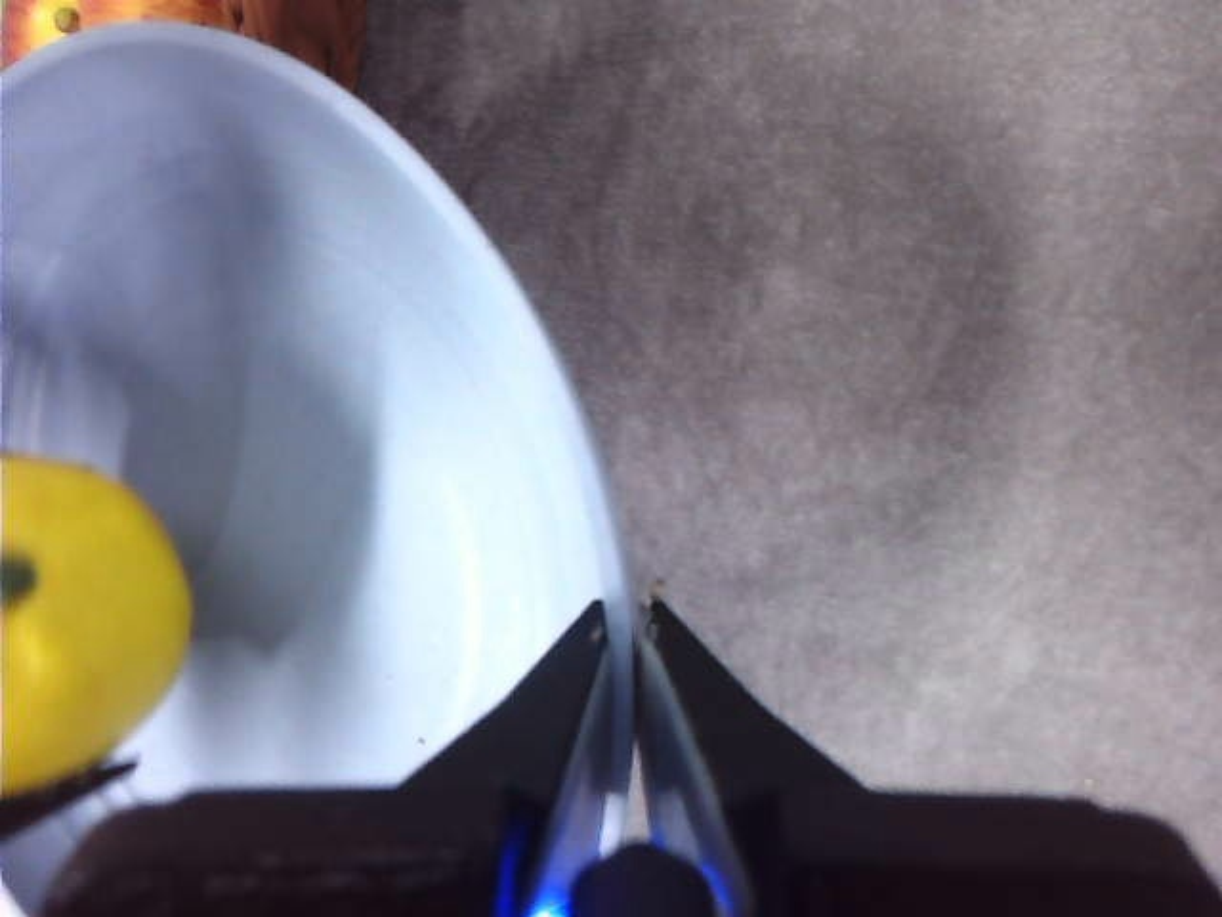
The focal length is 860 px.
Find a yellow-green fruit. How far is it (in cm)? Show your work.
Location: (96, 581)
Edge pixels: (95, 474), (95, 761)
Size in the image = 761 − 474 = 287 px
Actual size ≈ 5.6 cm
Depth = focal length × actual size / size in the image = 860 × 5.6 / 287 = 16.8 cm
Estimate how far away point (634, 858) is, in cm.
6.8
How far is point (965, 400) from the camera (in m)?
0.202
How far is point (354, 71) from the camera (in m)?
0.270
